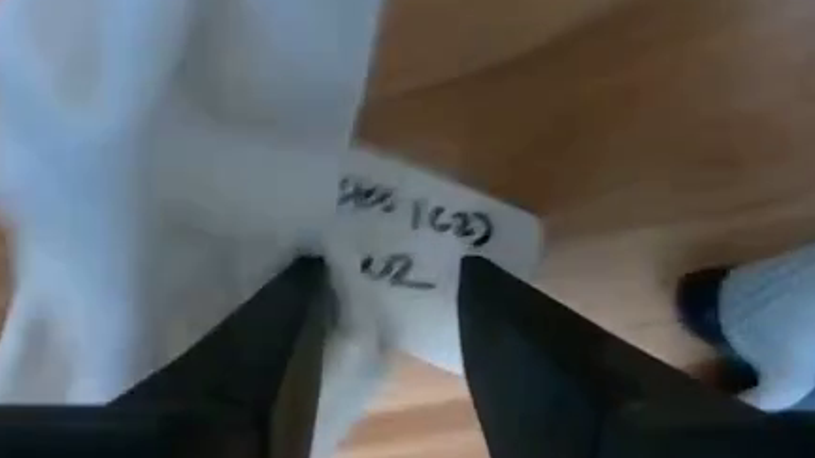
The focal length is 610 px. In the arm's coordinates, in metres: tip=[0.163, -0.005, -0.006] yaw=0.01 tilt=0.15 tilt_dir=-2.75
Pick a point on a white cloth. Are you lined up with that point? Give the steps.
White cloth: at (187, 119)
Spot straight below the gripper: (399, 278)
Offset right in the picture ≈ -0.035 m
Offset up in the picture ≈ 0.031 m
Picture right, in the arm's axes = (cos(yaw), sin(yaw)) = (cos(0.01), sin(0.01)) = (1.000, 0.010)
Picture up, in the arm's axes = (-sin(yaw), cos(yaw)) = (-0.010, 1.000)
Move = offset right * picture right + offset up * picture up = -0.035 * (1.000, 0.010) + 0.031 * (-0.010, 1.000) = (-0.035, 0.031) m
Goal = tip + move = (0.163, -0.005) + (-0.035, 0.031) = (0.128, 0.026) m
Distance to move = sqrt((-0.035)^2 + 0.031^2) = 0.047 m
Lined up (within 0.02 m)? 0.047 >= 0.02, so no
